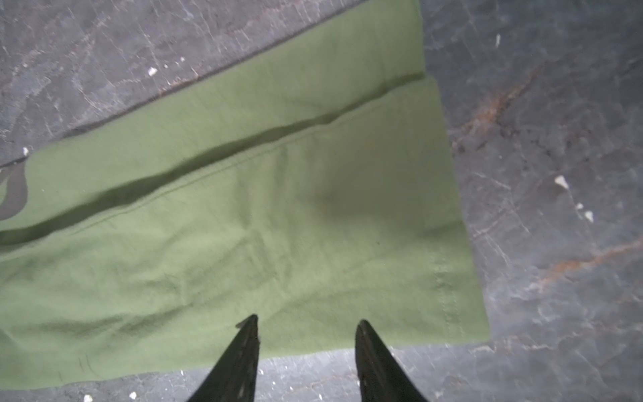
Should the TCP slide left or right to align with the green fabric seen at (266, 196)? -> left
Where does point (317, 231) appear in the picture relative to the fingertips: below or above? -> above
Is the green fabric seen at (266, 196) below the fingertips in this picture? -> no
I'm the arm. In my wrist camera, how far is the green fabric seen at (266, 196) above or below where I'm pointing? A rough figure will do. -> 2 cm up
